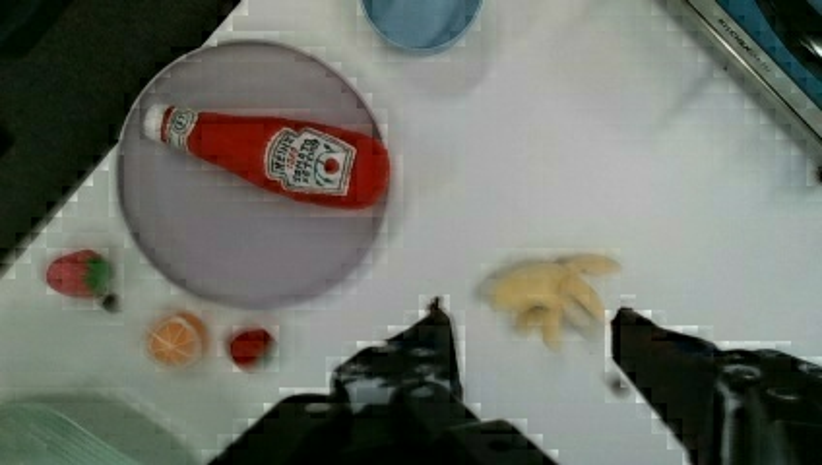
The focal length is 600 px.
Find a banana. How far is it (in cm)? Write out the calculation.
Pixel: (547, 291)
Edge pixels: (514, 322), (610, 259)
Size in pixels = √((610 - 514)² + (322 - 259)²) = 115 px
Physical size ≈ 11.4 cm
Depth = focal length × physical size / size in pixels = 600 × 11.4 / 115 = 59.5 cm
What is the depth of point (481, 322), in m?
0.591
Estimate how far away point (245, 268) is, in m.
0.587
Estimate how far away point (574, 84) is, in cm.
58.9
